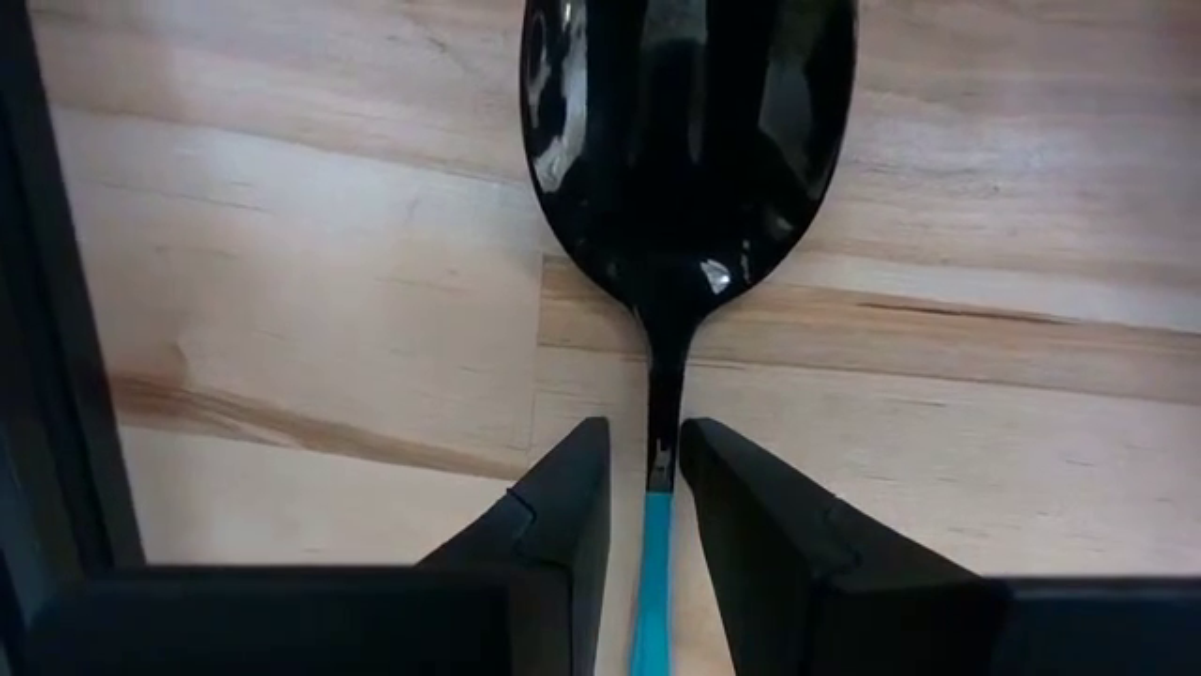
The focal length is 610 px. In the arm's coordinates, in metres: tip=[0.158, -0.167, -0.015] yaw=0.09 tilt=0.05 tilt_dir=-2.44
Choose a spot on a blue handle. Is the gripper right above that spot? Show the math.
Blue handle: at (653, 583)
Spot straight below the gripper: (660, 450)
Gap right in the image ≈ -0.001 m
Gap up in the image ≈ -0.029 m
Image right, in the arm's axes = (cos(yaw), sin(yaw)) = (cos(0.09), sin(0.09)) = (0.996, 0.090)
Image up, in the arm's axes = (-sin(yaw), cos(yaw)) = (-0.090, 0.996)
Move = gap right × image right + gap up × image up = -0.001 × (0.996, 0.090) + (-0.029) × (-0.090, 0.996) = (0.002, -0.029) m
Target = tip + move = (0.158, -0.167) + (0.002, -0.029) = (0.160, -0.196) m
Length of the move = √(0.002² + (-0.029)²) = 0.029 m
Lined up (within 0.02 m)? 0.029 ≥ 0.02, so no
